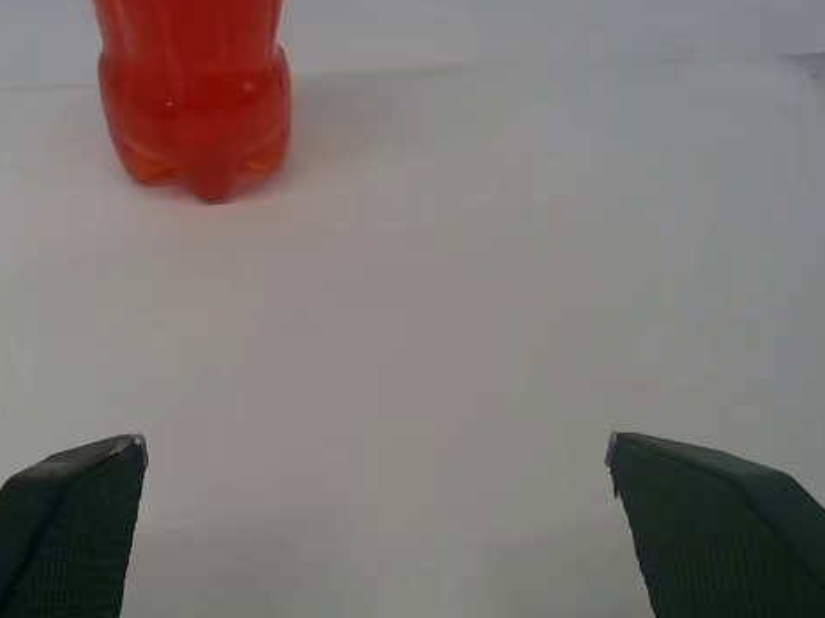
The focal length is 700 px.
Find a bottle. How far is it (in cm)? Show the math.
Location: (193, 73)
Edges: (99, 84), (288, 84)
Apparent size = 288 - 99 = 189 px
Actual size ≈ 5.6 cm
Depth = focal length * actual size / apparent size = 700 * 5.6 / 189 = 20.7 cm
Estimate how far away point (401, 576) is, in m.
0.13
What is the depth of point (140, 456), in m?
0.10
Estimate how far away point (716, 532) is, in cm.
7.7
